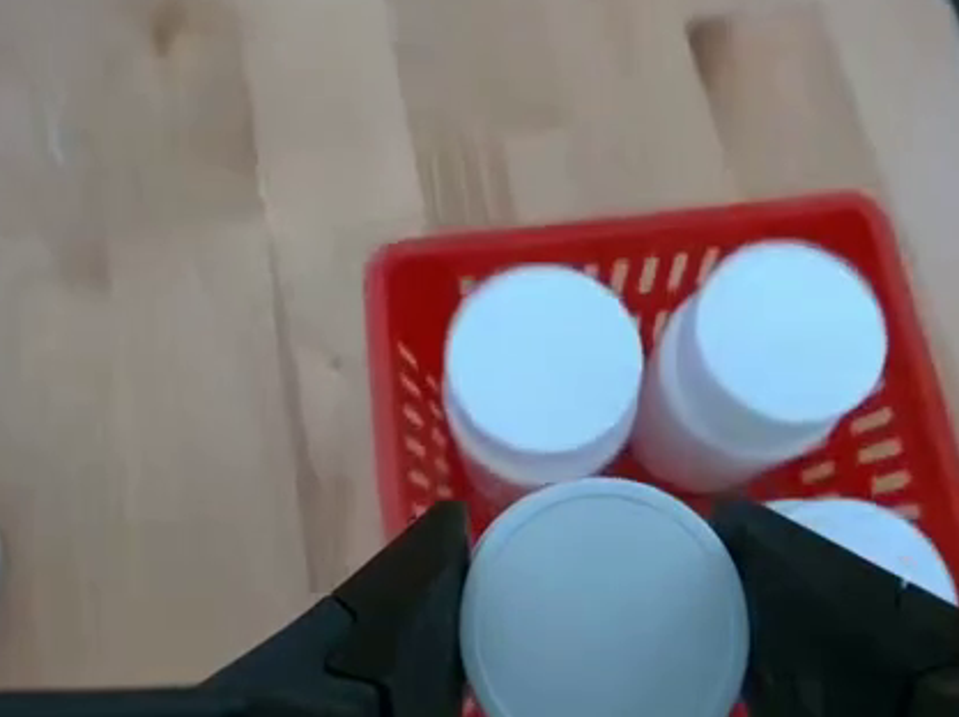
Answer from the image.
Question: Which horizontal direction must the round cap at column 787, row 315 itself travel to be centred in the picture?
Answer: left

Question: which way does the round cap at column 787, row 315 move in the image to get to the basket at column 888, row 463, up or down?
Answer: down

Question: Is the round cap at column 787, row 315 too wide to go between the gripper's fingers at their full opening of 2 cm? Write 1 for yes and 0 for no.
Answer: 1

